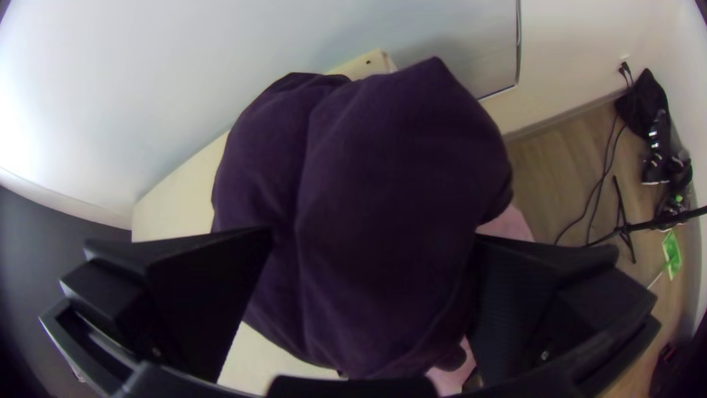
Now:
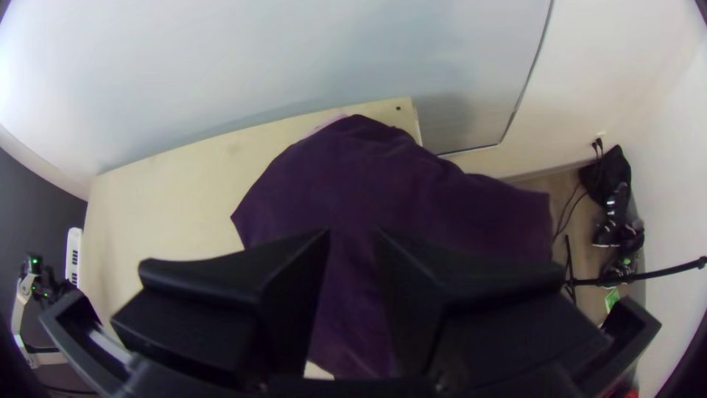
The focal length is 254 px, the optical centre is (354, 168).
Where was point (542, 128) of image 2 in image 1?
[558, 59]
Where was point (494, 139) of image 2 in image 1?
[509, 80]
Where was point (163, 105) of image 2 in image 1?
[171, 120]
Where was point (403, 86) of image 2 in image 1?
[385, 41]
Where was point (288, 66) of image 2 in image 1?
[264, 53]
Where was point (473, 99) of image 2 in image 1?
[466, 38]
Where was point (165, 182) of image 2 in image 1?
[187, 188]
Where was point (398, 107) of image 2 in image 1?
[368, 62]
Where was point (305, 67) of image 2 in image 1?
[281, 49]
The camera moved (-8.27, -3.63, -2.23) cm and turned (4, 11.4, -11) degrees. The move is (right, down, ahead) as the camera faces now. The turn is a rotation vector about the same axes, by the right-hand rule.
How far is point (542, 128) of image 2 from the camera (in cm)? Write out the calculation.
Match in image 1: (558, 59)
Lens distortion: too large to triangulate
Depth ≈ 60.8 cm
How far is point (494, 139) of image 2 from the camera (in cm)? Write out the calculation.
Match in image 1: (509, 80)
Lens distortion: too large to triangulate
Depth ≈ 66.3 cm
